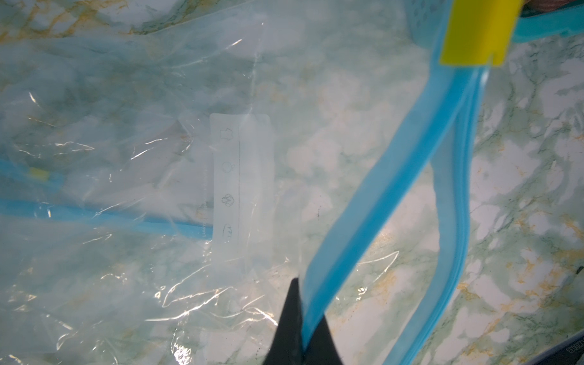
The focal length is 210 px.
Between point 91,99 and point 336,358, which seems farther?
point 91,99

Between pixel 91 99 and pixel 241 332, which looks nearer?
pixel 91 99

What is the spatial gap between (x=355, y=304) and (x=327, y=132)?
182mm

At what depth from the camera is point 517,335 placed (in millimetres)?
283

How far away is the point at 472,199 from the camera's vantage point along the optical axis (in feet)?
0.83

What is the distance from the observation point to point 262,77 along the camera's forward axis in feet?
0.68

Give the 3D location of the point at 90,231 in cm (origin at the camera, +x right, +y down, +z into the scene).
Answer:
(-18.2, 4.0, 20.3)

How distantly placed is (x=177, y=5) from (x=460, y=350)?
18.76 inches

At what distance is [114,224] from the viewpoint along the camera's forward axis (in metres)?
0.20

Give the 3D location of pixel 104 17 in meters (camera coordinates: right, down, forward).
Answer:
(-0.165, -0.136, 0.185)

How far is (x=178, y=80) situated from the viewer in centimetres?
19.8

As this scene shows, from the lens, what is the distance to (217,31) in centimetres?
19.6

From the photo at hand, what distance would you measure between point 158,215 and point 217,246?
0.202 ft

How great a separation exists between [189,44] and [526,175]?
41.0 cm

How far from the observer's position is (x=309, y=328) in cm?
6.9

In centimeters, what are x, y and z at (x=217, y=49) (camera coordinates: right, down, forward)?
(-7.1, -11.9, 19.8)

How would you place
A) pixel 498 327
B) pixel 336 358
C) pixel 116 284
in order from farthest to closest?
pixel 498 327, pixel 116 284, pixel 336 358

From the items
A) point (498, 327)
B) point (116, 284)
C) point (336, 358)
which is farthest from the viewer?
point (498, 327)

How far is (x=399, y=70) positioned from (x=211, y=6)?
199 mm

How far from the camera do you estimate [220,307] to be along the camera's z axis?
0.745 ft

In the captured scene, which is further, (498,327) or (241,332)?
(498,327)

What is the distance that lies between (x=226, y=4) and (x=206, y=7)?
0.02m

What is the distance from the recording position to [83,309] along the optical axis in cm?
21.0
